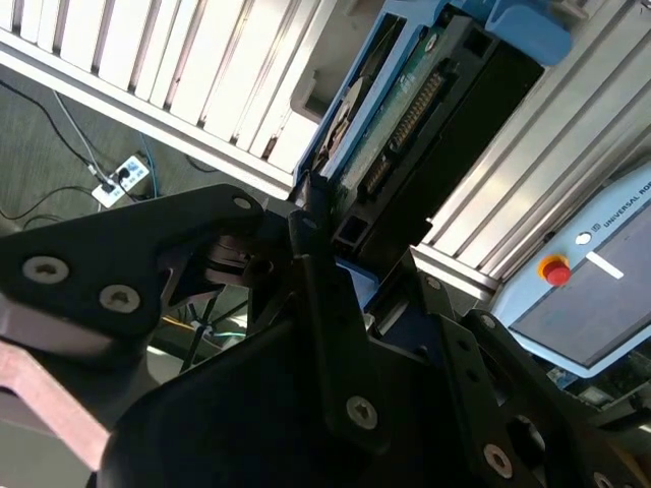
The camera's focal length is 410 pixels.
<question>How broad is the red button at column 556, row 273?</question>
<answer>3.0 centimetres</answer>
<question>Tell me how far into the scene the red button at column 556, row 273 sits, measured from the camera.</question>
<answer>48.5 centimetres</answer>
